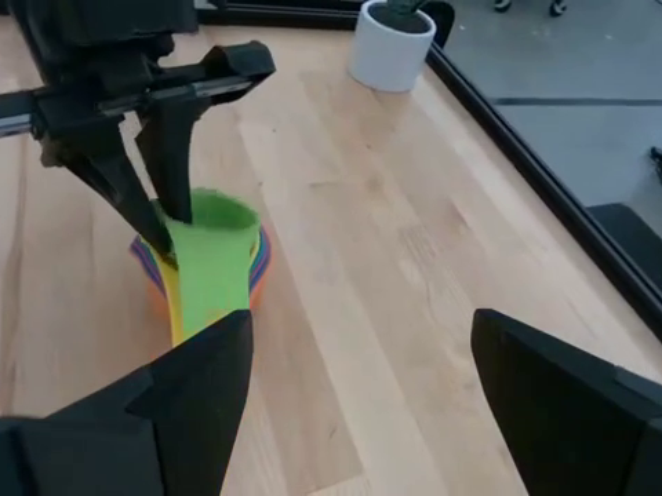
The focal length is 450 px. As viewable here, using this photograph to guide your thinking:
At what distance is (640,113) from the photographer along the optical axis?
2.576m

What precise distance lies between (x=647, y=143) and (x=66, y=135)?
2.848m

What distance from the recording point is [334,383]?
11.76 inches

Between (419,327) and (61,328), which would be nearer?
(61,328)

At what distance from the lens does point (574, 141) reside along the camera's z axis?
2223 mm

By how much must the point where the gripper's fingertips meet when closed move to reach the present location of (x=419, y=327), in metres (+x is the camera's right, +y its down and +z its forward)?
(0.061, 0.042, 0.234)

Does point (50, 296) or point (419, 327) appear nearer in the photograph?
point (50, 296)

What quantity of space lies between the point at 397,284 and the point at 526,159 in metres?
0.245

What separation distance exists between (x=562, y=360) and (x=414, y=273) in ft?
0.991

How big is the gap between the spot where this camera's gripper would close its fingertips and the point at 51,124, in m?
0.173

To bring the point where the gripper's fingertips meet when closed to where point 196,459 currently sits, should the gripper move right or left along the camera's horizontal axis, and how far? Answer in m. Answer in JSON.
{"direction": "left", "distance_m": 0.029}

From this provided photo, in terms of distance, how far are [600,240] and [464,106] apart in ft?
0.778

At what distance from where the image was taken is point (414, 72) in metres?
0.547

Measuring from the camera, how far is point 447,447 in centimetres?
28.9

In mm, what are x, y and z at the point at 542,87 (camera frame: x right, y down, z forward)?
(1183, -900, 2520)

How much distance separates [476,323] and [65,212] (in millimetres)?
334

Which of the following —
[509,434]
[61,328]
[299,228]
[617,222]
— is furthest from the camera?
[617,222]

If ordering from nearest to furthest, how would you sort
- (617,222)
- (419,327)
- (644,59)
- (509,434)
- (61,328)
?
(509,434)
(61,328)
(419,327)
(617,222)
(644,59)

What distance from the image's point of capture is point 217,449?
0.080 m

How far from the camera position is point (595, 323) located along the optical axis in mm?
386

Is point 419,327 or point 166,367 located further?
point 419,327

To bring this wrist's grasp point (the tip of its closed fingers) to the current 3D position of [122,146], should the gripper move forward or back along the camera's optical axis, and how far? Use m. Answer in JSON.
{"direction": "forward", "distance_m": 0.108}

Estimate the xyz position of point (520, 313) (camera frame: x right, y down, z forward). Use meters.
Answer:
(0.157, 0.055, 0.374)

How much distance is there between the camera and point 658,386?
68 millimetres

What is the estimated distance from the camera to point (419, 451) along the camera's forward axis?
284mm

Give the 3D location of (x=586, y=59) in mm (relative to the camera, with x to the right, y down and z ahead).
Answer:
(1654, -1219, 2918)

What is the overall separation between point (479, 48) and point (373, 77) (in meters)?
2.467
